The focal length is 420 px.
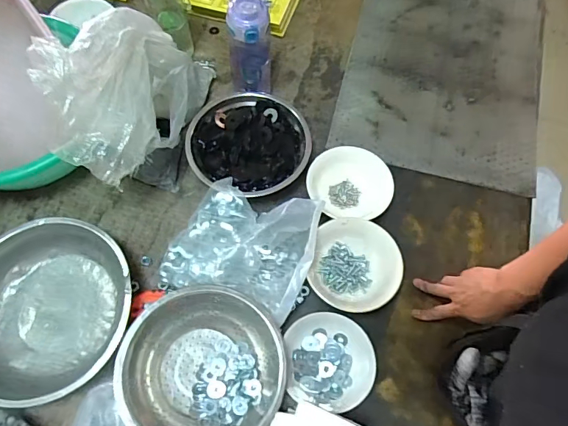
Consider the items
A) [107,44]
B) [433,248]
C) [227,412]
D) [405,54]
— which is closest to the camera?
[227,412]

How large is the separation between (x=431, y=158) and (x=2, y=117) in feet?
2.592

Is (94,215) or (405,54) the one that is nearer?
(94,215)

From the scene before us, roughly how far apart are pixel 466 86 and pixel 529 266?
1.701ft

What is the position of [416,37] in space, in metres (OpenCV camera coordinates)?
(0.292, -0.386, 0.934)

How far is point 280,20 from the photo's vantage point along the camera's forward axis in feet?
3.008

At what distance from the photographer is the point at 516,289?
0.506 m

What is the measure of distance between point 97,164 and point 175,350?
0.920ft

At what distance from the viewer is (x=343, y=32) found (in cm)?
96.1

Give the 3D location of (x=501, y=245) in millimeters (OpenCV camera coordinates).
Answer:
(372, 56, 727)

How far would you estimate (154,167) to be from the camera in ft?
2.460

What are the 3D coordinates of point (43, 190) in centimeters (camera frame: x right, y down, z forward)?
(-42.6, -4.0, 75.3)

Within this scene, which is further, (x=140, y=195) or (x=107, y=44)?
(x=140, y=195)

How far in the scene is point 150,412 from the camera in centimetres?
52.5

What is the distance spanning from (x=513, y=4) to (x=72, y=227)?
1.058 m

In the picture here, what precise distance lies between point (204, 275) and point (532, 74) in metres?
0.802

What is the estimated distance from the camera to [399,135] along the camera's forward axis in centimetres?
82.3

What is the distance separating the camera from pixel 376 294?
655mm

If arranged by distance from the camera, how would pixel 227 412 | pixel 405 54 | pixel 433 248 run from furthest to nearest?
pixel 405 54
pixel 433 248
pixel 227 412

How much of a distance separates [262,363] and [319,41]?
2.290ft

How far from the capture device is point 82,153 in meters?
0.548

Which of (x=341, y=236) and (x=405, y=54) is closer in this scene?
(x=341, y=236)

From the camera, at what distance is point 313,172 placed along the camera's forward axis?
0.717 metres
